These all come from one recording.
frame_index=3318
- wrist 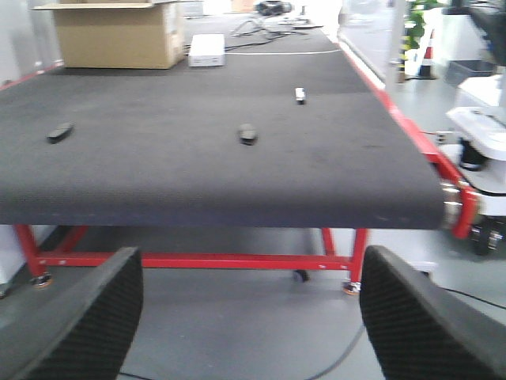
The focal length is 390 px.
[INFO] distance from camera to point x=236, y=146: 0.9 m
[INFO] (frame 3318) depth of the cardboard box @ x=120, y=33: 1.6 m
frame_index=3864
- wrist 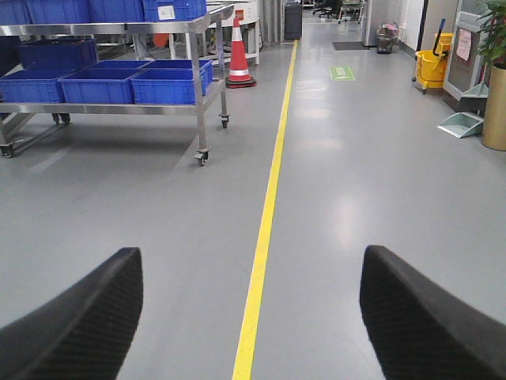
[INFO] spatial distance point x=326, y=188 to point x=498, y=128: 1.8 m
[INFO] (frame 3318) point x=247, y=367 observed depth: 1.3 m
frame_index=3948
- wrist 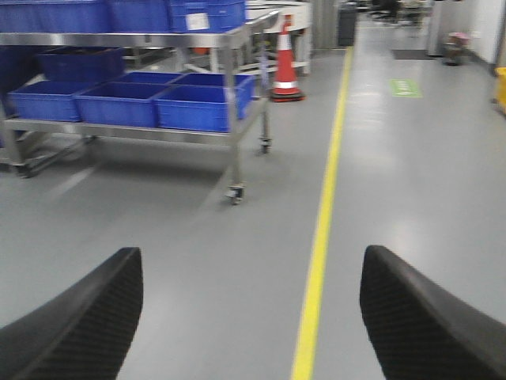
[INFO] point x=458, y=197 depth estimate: 2.2 m
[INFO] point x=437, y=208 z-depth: 2.1 m
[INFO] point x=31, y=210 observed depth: 2.2 m
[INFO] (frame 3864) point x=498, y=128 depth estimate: 3.1 m
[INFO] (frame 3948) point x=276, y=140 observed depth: 3.1 m
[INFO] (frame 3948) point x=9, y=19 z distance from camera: 2.0 m
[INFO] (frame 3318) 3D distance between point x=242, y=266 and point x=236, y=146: 0.8 m
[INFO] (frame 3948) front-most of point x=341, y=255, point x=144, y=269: Point x=144, y=269
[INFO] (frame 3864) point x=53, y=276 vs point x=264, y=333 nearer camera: Point x=264, y=333
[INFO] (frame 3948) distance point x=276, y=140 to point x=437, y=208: 1.4 m
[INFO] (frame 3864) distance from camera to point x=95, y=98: 2.5 m
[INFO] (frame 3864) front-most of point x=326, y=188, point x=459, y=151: Point x=326, y=188
